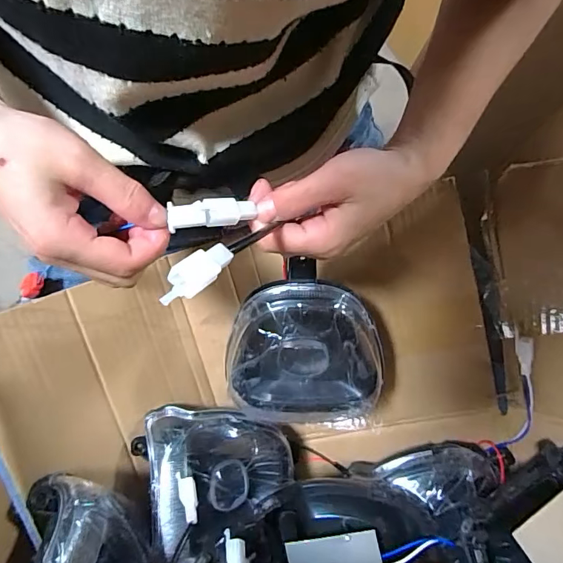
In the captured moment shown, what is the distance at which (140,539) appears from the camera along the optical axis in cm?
33.6

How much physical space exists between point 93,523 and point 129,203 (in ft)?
0.746

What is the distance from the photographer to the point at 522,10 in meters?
0.249

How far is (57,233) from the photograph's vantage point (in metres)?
0.192

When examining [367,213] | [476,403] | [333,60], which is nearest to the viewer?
[367,213]

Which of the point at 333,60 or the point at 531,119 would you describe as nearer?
the point at 333,60

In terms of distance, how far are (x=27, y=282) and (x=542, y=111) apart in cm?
48.9

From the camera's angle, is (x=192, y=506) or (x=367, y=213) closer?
(x=367, y=213)

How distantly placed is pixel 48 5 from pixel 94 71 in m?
0.030

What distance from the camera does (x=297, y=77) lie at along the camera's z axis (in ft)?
0.889

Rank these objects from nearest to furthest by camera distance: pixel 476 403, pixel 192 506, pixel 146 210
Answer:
pixel 146 210, pixel 192 506, pixel 476 403

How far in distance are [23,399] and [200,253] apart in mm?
230

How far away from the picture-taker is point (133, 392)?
0.371 m

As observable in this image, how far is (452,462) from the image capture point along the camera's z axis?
1.244ft

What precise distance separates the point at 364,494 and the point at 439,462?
2.81 inches

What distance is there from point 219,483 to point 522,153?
0.422 m

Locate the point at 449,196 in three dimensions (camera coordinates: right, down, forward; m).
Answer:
(0.138, -0.070, 0.358)

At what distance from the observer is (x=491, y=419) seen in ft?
1.316

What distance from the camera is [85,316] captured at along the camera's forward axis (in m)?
0.345

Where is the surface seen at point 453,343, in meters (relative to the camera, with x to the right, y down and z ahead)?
(0.153, 0.055, 0.387)

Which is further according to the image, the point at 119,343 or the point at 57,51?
the point at 119,343

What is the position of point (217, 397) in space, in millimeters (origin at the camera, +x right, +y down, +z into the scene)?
(-62, 111, 414)

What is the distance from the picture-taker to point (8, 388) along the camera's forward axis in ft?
1.014
